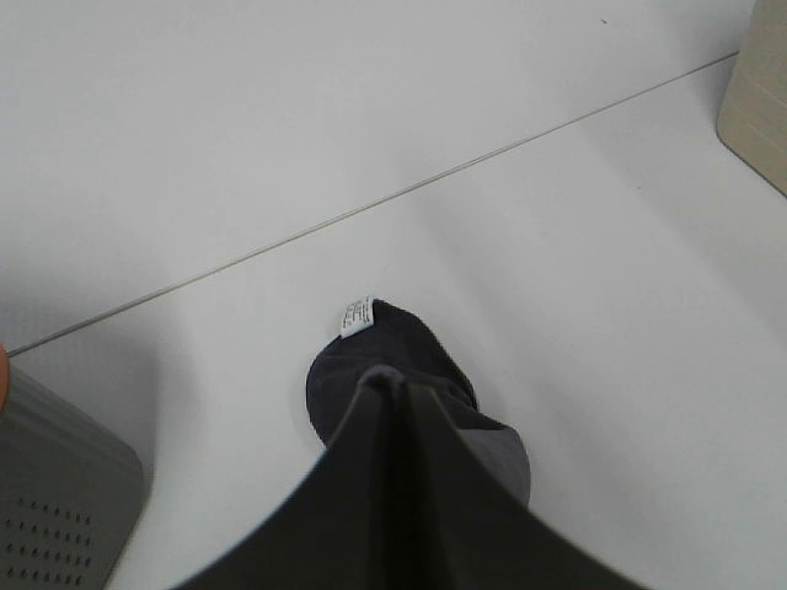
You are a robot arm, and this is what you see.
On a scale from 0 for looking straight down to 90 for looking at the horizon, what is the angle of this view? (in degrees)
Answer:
About 30 deg
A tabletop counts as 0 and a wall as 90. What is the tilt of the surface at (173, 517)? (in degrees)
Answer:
About 0 deg
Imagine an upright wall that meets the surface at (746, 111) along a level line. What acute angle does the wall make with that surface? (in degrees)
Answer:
About 1 deg
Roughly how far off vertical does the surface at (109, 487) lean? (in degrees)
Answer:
About 3 deg
